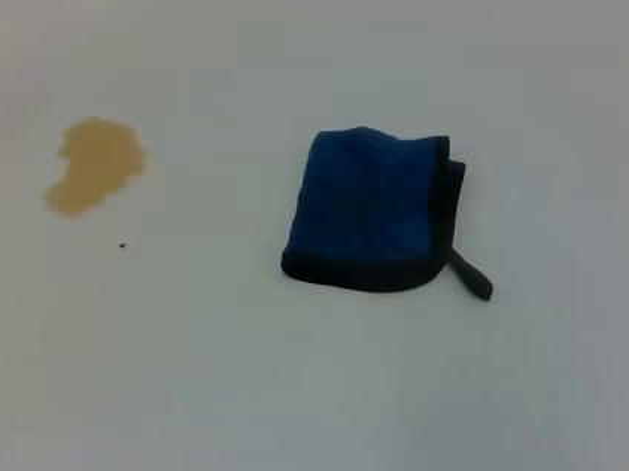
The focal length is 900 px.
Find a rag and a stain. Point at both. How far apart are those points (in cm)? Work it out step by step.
Rag: pixel (370, 212), depth: about 58.5 cm
Stain: pixel (94, 164), depth: about 63.6 cm
Offset in the image plane: about 19.4 cm
Depth offset = 63.6 - 58.5 = 5.1 cm
Straight-line distance = sqrt(offset in the image plane^2 + depth offset^2) = sqrt(19.4^2 + 5.1^2) = 20.1 cm
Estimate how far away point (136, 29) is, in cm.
70.9
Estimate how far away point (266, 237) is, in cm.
59.9
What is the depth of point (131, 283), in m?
0.581
